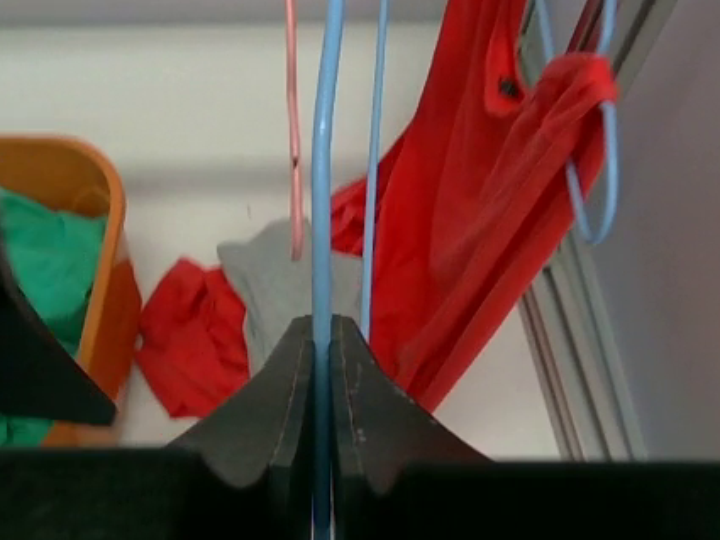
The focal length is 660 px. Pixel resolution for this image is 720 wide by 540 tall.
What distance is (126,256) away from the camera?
480mm

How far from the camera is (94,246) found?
0.503m

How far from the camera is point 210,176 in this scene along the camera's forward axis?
2.247ft

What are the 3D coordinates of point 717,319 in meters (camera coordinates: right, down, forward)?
(0.261, 0.036, 0.494)

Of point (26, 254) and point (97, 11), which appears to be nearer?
point (26, 254)

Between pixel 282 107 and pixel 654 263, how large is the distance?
0.418 meters

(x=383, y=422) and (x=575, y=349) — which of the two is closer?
(x=383, y=422)

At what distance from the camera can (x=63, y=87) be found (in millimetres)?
737

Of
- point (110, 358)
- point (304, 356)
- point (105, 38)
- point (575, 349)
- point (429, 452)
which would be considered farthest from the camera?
point (105, 38)

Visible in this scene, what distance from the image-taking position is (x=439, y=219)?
0.538m

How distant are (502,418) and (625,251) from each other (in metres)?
0.196

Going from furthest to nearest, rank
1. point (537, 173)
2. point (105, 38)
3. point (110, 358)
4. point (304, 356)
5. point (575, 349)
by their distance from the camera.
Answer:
point (105, 38) > point (575, 349) > point (110, 358) > point (537, 173) > point (304, 356)

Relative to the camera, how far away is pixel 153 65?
0.764 meters

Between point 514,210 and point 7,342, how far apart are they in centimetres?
25.4

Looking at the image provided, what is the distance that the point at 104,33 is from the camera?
789mm

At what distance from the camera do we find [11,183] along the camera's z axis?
1.693ft

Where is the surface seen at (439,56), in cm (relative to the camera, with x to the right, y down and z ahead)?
(6.8, -18.3, 56.6)

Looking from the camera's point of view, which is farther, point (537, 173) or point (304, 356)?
point (537, 173)

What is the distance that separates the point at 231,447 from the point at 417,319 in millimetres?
479

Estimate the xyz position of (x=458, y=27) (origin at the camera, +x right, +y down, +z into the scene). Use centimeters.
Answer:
(7.9, -19.6, 53.4)

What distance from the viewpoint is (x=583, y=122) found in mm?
298

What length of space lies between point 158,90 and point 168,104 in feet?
0.085

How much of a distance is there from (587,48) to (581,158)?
0.195m
